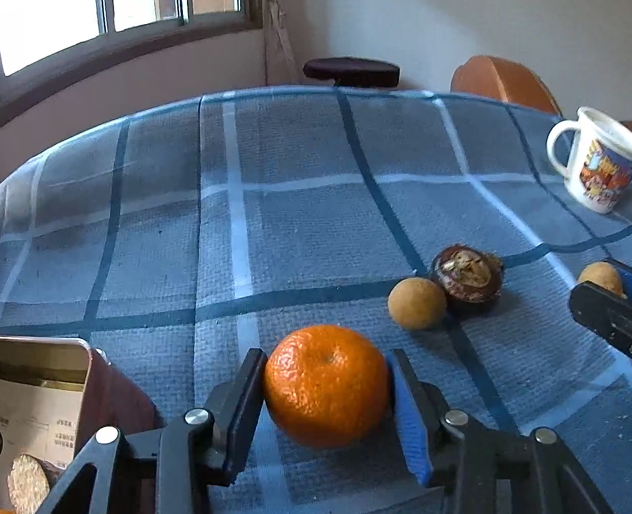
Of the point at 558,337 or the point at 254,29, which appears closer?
the point at 558,337

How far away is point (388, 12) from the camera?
1716 millimetres

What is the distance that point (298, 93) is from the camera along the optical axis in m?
0.265

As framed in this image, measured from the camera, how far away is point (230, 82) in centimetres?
167.9

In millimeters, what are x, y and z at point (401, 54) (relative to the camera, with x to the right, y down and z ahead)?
(619, -1517, 1926)

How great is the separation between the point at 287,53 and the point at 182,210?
2236 mm

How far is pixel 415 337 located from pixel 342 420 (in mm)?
74

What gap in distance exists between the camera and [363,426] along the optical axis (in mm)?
90

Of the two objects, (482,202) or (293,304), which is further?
(482,202)

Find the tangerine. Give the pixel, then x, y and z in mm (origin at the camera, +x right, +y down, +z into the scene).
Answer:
(326, 386), at (3, 40, 92)

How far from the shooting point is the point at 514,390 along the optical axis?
4.77 inches

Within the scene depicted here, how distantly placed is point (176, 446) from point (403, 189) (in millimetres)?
230

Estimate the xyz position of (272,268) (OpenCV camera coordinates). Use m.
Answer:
(-0.024, 0.007, 0.176)

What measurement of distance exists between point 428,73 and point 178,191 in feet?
7.805

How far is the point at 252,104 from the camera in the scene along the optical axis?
0.256 m

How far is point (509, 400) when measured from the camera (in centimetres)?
11.8

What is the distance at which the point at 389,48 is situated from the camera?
1.919m

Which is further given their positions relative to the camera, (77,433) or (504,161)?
(504,161)
